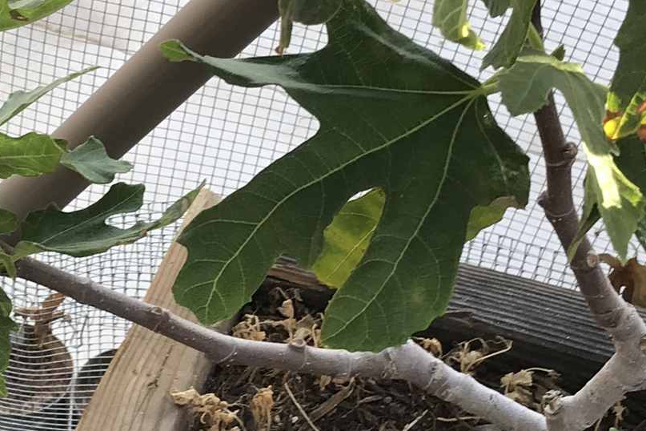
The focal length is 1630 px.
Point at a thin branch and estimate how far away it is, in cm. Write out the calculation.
Position in the image: (298, 353)
Endpoints: (15, 267), (543, 420)
Size in pixels = sqrt((543 - 15)^2 + (420 - 267)^2) = 550 px
True size ≈ 34.1 cm
Distance from the camera = focal length * true size / size in pixels = 1630 * 34.1 / 550 = 101.1 cm
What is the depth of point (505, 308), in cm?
120.0
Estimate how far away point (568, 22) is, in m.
1.396
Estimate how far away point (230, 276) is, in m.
0.821
